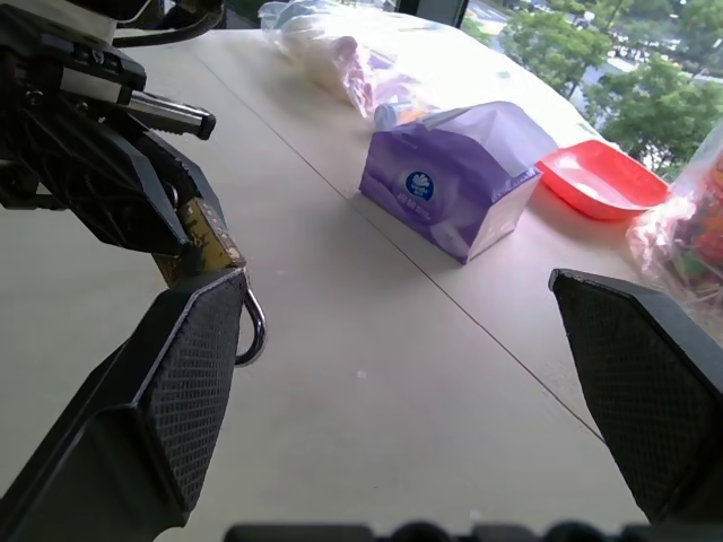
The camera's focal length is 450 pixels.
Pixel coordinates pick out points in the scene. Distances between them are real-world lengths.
line length the spot at (379, 60) to the spot at (303, 185) ... 0.226 meters
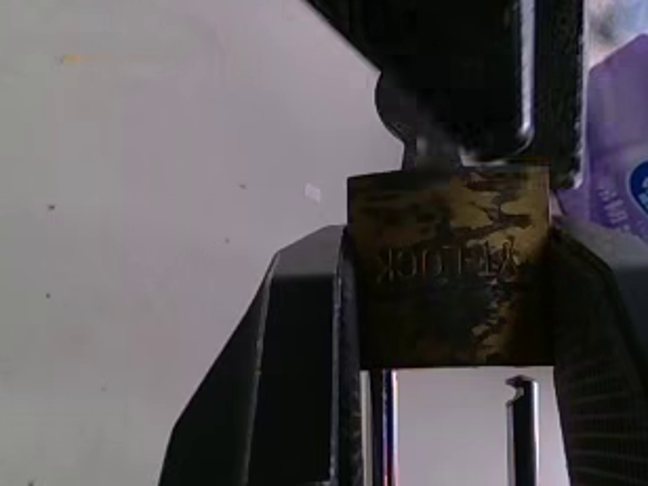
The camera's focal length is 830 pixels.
line length the brass padlock at (447, 268) to the spot at (43, 213) ... 0.127 meters
